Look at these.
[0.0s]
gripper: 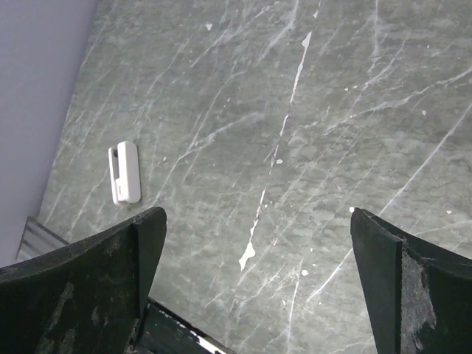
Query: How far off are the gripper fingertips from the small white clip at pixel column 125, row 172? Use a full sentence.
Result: The small white clip at pixel column 125, row 172 sits 17.0 inches from the gripper's fingertips.
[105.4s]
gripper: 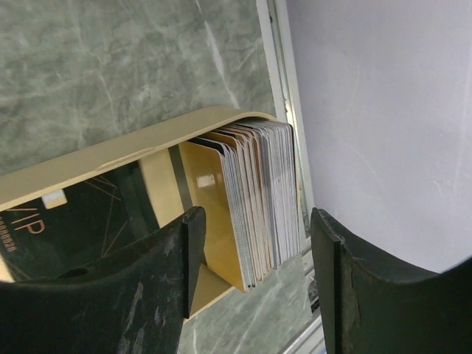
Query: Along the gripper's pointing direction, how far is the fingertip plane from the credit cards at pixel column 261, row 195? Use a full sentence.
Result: Along the gripper's pointing direction, the credit cards at pixel column 261, row 195 lie ahead of the fingertips by 0.7 inches.
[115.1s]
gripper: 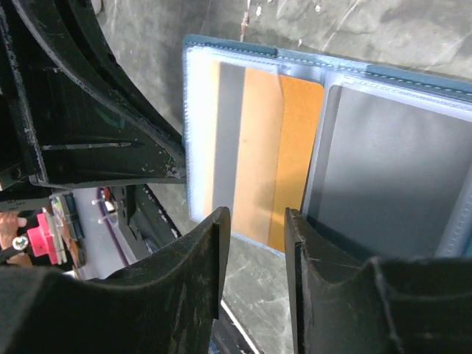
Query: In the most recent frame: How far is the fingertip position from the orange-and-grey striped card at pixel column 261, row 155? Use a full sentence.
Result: The orange-and-grey striped card at pixel column 261, row 155 sits 1.1 inches from the gripper's fingertips.
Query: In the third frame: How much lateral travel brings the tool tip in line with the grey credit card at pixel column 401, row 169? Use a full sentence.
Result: Seen from the wrist camera, the grey credit card at pixel column 401, row 169 is offset from the fingertips by 2.0 inches right.
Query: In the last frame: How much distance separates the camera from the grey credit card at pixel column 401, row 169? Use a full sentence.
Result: The distance from the camera to the grey credit card at pixel column 401, row 169 is 4.2 inches.
